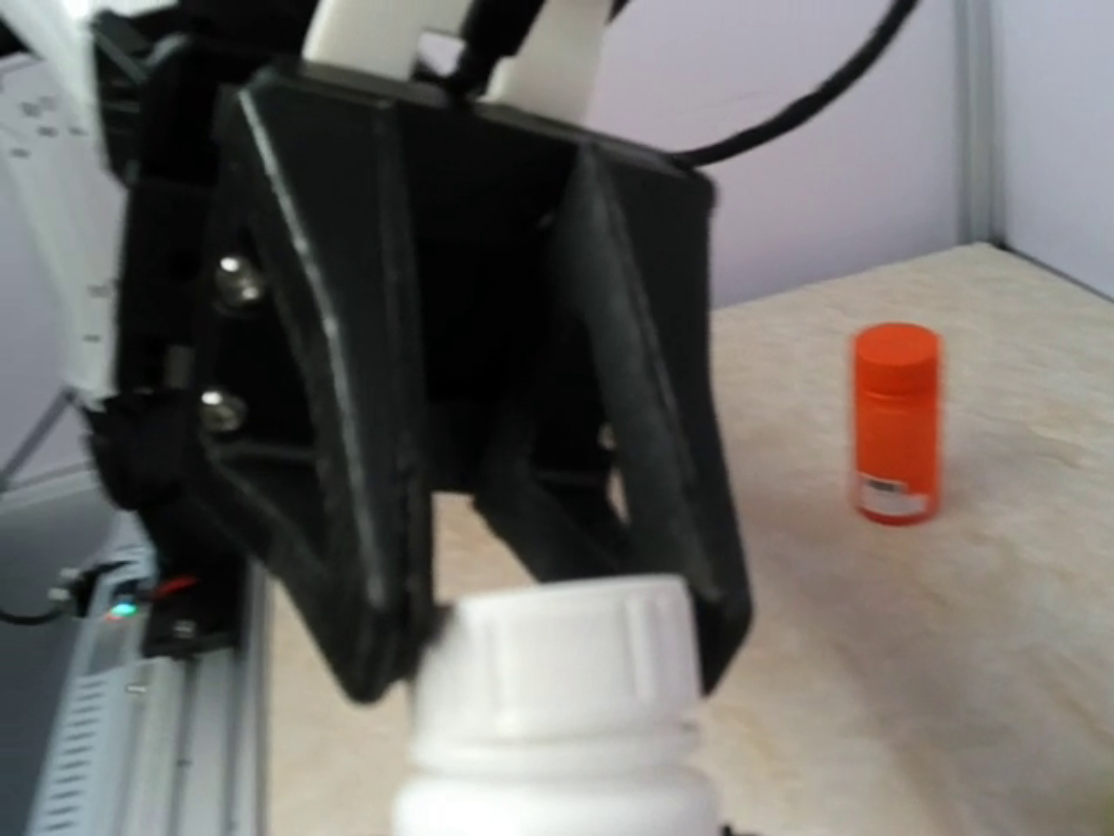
Question: How long is the orange vial at its longest point, in centimetres? Roughly is fine.
Answer: 12

Question: The white bottle or the orange vial, which one's closer?
Answer: white bottle

Question: How much is the width of the orange vial, in centimetres? Roughly is fine.
Answer: 5

